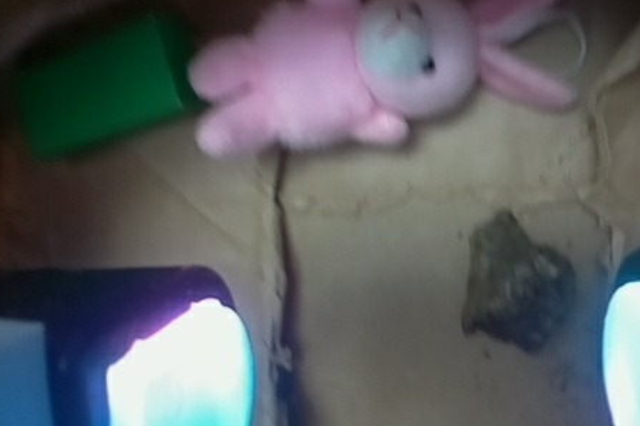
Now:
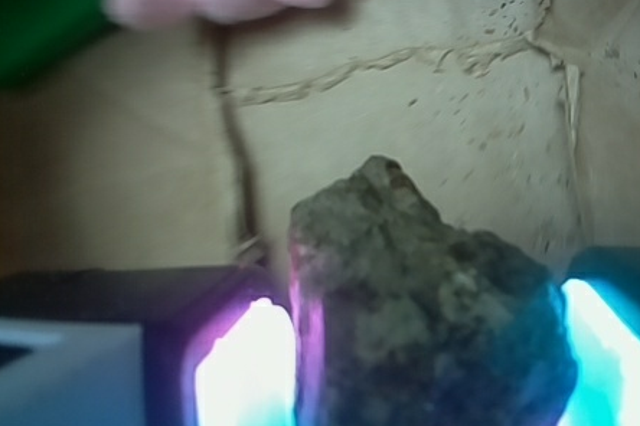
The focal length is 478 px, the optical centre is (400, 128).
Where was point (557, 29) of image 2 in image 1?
[610, 197]
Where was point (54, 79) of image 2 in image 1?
[110, 154]
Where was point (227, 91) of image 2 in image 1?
[283, 199]
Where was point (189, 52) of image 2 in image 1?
[252, 155]
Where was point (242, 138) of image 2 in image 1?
[293, 245]
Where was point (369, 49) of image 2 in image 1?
[428, 181]
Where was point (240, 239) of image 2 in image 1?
[277, 340]
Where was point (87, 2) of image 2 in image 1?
[163, 103]
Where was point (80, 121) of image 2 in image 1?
[132, 199]
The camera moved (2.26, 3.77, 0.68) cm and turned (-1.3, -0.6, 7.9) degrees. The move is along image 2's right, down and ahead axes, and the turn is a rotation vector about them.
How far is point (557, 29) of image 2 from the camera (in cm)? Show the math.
In image 1: (610, 197)
Lens distortion: small
With the camera's turn undone = (610, 197) rotated by (1.3, 0.6, -7.9) degrees = (622, 156)
Disparity in y = 156 - 29 = 127 px
Pixels from centre = 156 - 128 = 28 px
Depth = (focal length · move down - pixels from centre · move ahead) / disparity = (478 · 3.77 - 28 · 0.68) / 127 = (1802.06 - 19.04) / 127 = 1783.02 / 127 = 14.0 cm
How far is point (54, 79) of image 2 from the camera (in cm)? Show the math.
In image 1: (110, 154)
Lens distortion: too large to triangulate
Estimated depth ≈ 16.5 cm
